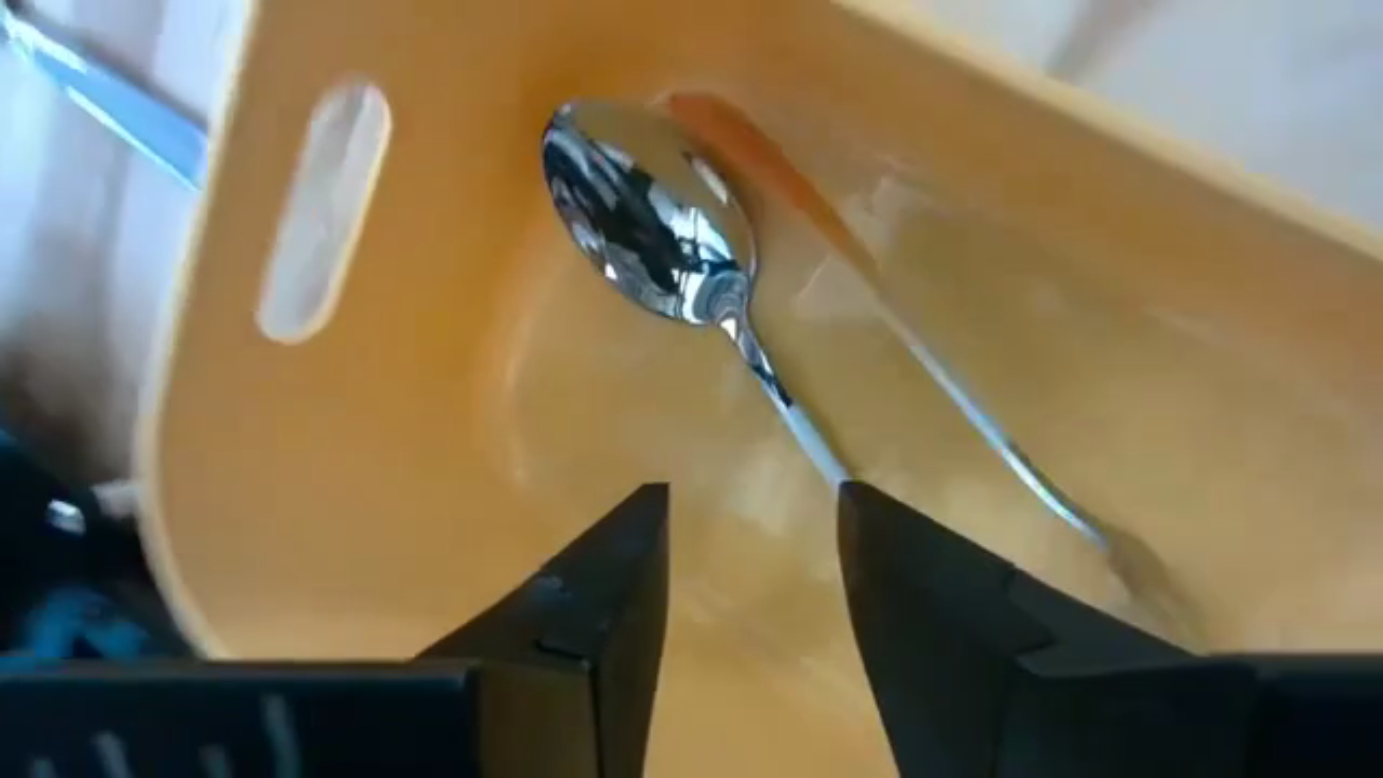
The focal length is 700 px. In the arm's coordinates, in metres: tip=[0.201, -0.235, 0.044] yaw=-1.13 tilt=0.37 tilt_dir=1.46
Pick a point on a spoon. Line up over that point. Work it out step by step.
Spoon: at (655, 219)
Going straight down, the gripper lands at: (814, 446)
Offset right in the picture ≈ -0.029 m
Offset up in the picture ≈ 0.048 m
Picture right, in the arm's axes = (cos(yaw), sin(yaw)) = (cos(-1.13), sin(-1.13)) = (0.427, -0.904)
Picture up, in the arm's axes = (-sin(yaw), cos(yaw)) = (0.904, 0.427)
Move = offset right × picture right + offset up × picture up = -0.029 × (0.427, -0.904) + 0.048 × (0.904, 0.427) = (0.031, 0.047) m
Goal = tip + move = (0.201, -0.235) + (0.031, 0.047) = (0.232, -0.188) m
Distance to move = √(0.031² + 0.047²) = 0.056 m
Lined up before moving (within 0.02 m)? 0.056 ≥ 0.02, so no
